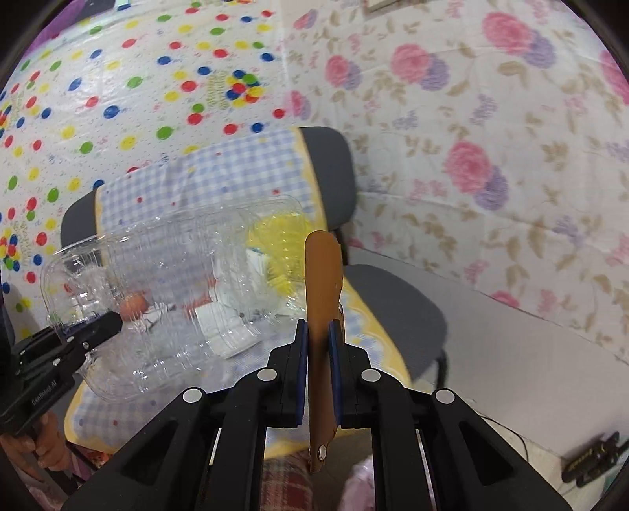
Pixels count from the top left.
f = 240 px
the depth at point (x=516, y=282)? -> 38.2 centimeters
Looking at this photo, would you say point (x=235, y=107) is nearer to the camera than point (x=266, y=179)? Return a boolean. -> False
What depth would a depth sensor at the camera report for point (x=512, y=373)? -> 42.3 centimeters
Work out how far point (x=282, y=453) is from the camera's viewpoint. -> 24.2 centimeters
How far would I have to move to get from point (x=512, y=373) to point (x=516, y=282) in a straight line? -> 25.3 centimeters
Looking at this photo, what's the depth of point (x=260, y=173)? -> 51.7 centimeters
